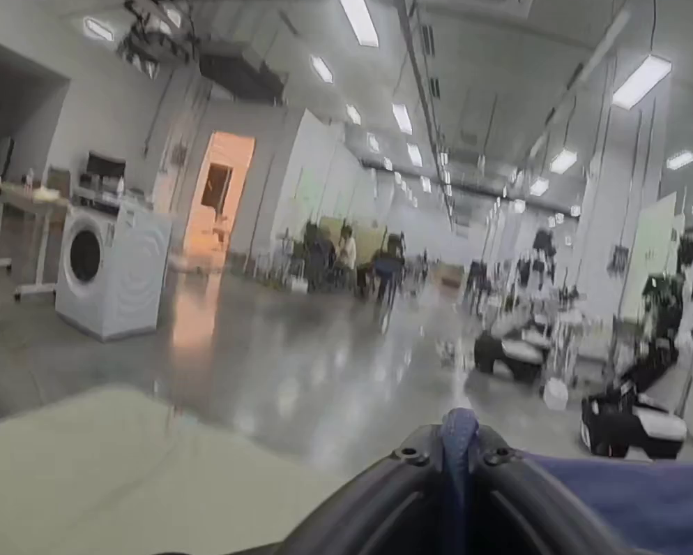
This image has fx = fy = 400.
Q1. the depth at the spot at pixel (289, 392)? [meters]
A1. 2.551 meters

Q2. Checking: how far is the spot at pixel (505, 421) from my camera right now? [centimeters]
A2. 260.7 centimeters

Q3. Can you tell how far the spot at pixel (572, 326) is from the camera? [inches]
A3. 143.4 inches

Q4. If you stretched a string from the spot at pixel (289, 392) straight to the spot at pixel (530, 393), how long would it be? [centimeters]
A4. 228.1 centimeters

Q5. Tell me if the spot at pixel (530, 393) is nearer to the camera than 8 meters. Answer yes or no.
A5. Yes

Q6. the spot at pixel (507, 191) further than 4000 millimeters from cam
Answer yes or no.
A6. Yes

